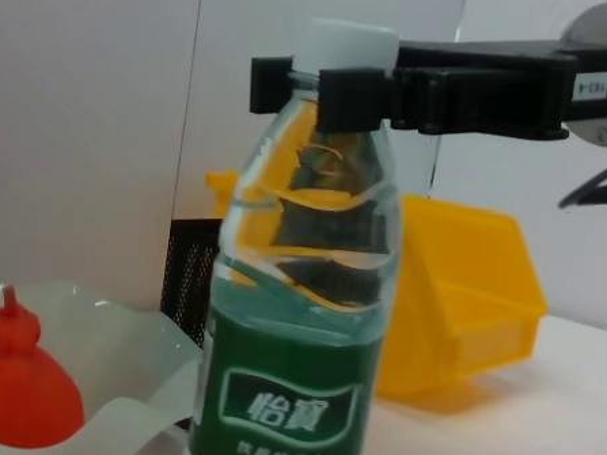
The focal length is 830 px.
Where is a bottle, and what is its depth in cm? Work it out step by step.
Position in the image: (304, 270)
Opposite edges: (216, 260), (393, 288)
Apparent size = sqrt((393 - 216)**2 + (288 - 260)**2) = 179 px
True size ~ 6.0 cm
Distance = focal length * true size / apparent size = 830 * 6.0 / 179 = 27.8 cm
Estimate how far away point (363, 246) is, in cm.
26.5
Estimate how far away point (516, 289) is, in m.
0.591
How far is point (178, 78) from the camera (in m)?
0.645
